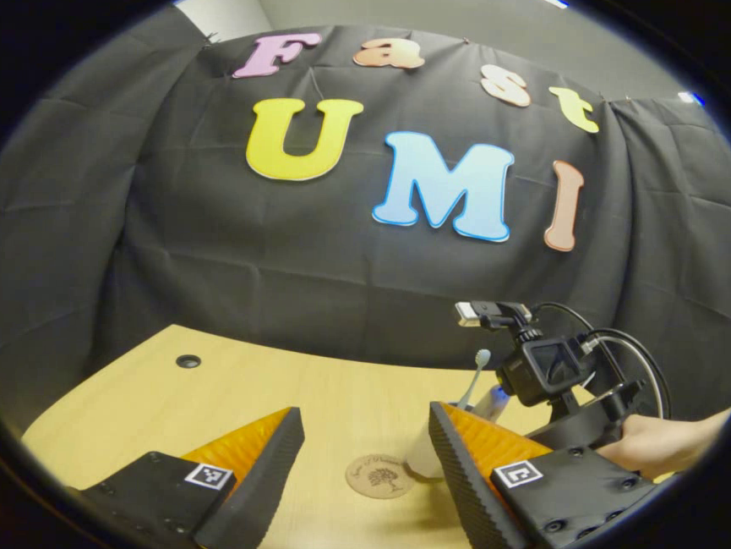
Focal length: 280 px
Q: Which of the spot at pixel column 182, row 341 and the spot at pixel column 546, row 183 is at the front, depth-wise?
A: The spot at pixel column 182, row 341 is closer.
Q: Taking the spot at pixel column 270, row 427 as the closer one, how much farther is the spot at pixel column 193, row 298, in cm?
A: Roughly 66.8 cm.
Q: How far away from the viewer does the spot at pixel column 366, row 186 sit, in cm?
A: It's 74.9 cm away.
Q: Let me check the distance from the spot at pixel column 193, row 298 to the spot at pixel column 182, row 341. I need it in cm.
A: Looks like 24.2 cm.
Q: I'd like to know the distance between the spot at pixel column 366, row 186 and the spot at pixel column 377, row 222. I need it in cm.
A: About 12.7 cm, straight-line.
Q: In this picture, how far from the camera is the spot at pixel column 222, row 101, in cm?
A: The depth is 69.2 cm.
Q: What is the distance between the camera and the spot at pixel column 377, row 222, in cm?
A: It's 75.7 cm away.
